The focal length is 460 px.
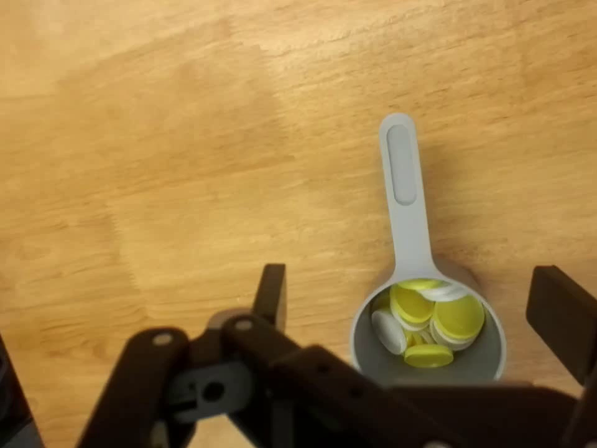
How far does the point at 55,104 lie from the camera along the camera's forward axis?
34.2 centimetres

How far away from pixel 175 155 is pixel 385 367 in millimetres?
202

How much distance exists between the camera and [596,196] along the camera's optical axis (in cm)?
26.2

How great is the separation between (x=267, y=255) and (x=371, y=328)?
91mm

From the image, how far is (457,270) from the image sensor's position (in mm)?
270

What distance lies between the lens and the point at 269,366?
96 mm

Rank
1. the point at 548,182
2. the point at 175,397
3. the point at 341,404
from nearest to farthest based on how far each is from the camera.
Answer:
the point at 341,404 < the point at 175,397 < the point at 548,182

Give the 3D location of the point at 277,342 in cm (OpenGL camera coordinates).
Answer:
(-0.5, -2.8, -10.8)

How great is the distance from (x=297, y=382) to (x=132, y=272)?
0.304 meters

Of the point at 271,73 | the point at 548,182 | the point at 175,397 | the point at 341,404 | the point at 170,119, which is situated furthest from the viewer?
the point at 170,119

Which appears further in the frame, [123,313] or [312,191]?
[123,313]

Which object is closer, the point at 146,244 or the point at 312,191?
the point at 312,191

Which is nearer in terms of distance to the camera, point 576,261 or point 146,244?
point 576,261

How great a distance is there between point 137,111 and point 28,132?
95 millimetres

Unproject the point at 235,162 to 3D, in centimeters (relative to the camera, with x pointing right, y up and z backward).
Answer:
(-4.3, 4.3, -31.7)

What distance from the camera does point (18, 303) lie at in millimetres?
402

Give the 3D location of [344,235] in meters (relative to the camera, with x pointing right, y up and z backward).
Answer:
(0.032, -0.008, -0.309)

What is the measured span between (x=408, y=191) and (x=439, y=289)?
69 mm

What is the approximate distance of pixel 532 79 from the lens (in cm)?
25.6

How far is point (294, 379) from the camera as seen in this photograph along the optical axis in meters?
0.088

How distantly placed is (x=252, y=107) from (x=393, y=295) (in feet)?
0.499

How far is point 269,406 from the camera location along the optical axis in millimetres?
100

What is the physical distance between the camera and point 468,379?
10.37 inches
